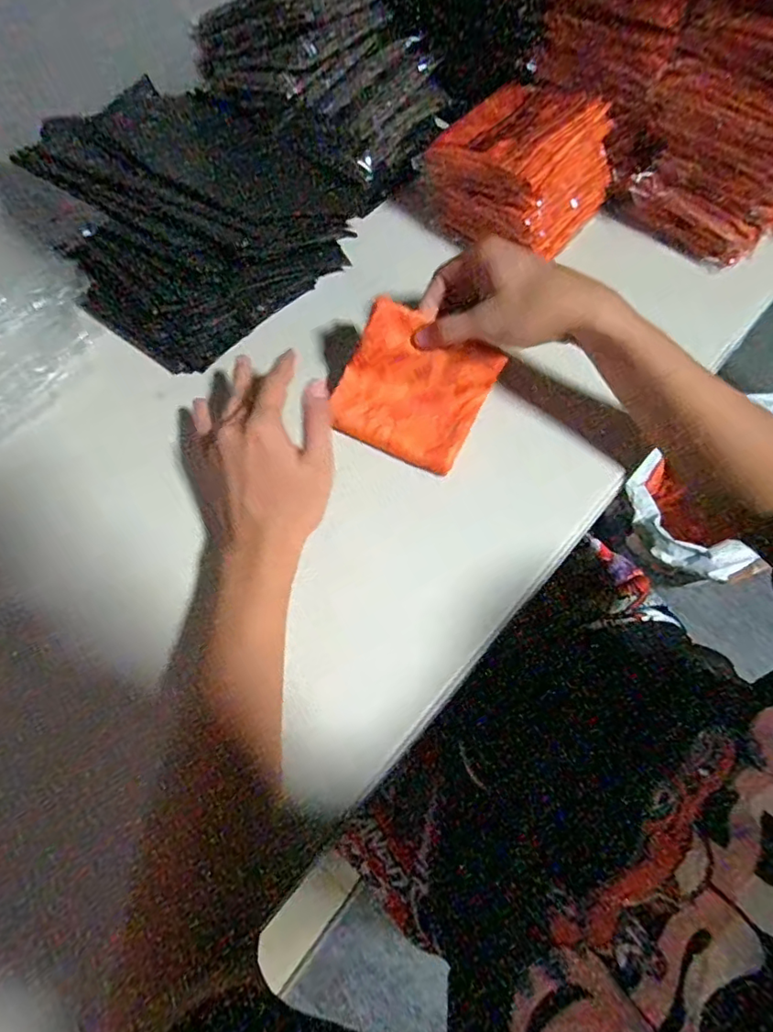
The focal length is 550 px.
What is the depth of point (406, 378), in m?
0.44
